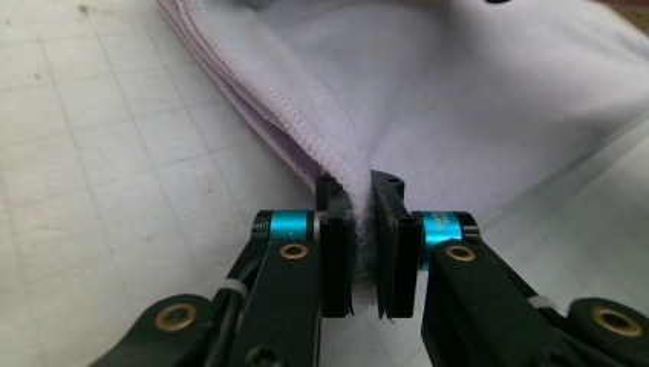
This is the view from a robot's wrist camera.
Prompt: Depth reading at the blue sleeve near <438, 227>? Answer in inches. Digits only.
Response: 3.1

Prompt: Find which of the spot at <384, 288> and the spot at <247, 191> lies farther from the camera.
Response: spot at <247, 191>

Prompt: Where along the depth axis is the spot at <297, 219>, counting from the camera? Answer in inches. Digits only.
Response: 3.2

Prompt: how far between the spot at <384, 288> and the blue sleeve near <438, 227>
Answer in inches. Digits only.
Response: 0.8

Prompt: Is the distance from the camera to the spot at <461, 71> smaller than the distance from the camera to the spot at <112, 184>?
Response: No

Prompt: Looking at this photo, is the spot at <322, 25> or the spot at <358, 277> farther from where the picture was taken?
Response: spot at <322, 25>

